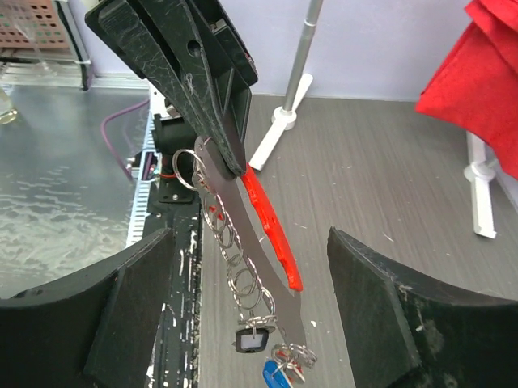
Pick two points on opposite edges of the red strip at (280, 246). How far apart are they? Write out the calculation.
True span ≈ 9.5 cm
Endpoints: (246, 170), (300, 291)
Span in pixels = √((300 - 246)² + (291 - 170)²) = 133 px
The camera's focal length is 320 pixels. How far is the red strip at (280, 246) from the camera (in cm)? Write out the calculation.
Depth = focal length × true span / span in pixels = 320 × 9.5 / 133 = 22.9 cm
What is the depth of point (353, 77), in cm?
88.5
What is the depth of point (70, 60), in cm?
84.5
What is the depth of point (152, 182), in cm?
66.2
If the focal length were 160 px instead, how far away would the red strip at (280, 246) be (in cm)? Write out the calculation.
Depth = focal length × true span / span in pixels = 160 × 9.5 / 133 = 11.4 cm
